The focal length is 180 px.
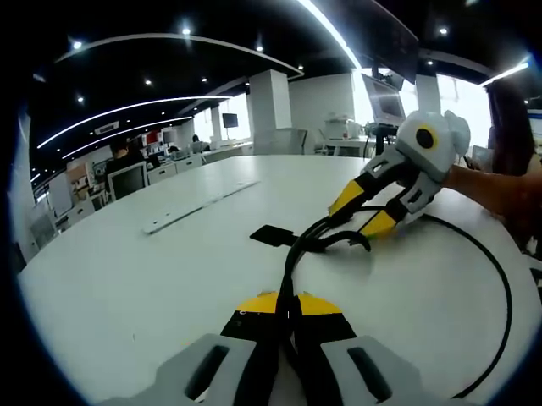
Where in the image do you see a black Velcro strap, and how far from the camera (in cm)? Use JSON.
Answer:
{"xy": [272, 235], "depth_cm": 21.3}

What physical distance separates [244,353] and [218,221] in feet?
0.762

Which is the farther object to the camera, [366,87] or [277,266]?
[366,87]

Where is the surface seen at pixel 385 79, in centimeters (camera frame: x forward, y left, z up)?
(111.3, -92.5, 119.0)

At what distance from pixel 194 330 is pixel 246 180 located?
1.343 ft

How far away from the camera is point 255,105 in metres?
3.756

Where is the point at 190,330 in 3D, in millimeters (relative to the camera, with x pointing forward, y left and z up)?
(97, 70, -91)

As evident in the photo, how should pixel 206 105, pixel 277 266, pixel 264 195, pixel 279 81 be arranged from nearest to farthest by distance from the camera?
pixel 277 266 < pixel 264 195 < pixel 279 81 < pixel 206 105

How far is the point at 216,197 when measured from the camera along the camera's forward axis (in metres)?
0.362

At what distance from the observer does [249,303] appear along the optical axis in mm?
90

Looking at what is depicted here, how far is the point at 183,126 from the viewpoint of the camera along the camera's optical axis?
568.9 cm

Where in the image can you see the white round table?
[127, 271]

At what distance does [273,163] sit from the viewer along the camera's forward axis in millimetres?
664

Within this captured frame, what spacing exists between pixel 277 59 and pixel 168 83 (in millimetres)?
2588

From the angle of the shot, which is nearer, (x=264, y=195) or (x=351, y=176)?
(x=264, y=195)

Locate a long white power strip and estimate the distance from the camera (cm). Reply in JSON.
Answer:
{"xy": [200, 203], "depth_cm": 34.0}

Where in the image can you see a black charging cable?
(506, 288)

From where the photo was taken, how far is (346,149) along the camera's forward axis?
2.232 m

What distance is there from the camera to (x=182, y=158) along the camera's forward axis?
7.124 ft

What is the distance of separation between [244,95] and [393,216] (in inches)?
234.05

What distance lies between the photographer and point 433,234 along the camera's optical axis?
16.6 cm
